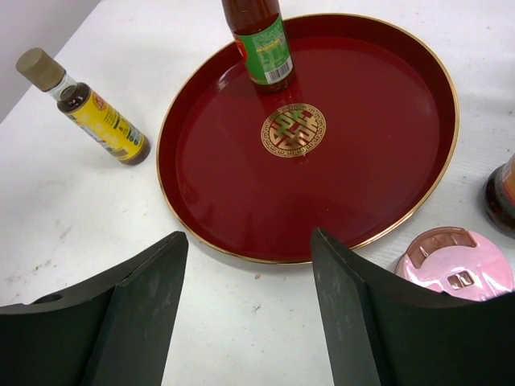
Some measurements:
Estimate the real-world distance between the yellow-labelled bottle @ (97,112) and the dark bottle @ (503,193).
[A] 0.56 metres
[B] 0.87 metres
[C] 0.36 metres

C

Estimate the real-world distance between the tray @ (362,121) and the pink lid @ (455,262).
[A] 0.20 metres
[B] 0.02 metres
[C] 0.05 metres
[D] 0.10 metres

A

Looking at the yellow-labelled bottle @ (97,112), how wide is it?
[A] 0.04 metres
[B] 0.06 metres
[C] 0.09 metres

A

Estimate how far from the lens the dark bottle @ (503,193) is.
[A] 0.22 metres
[B] 0.15 metres

A

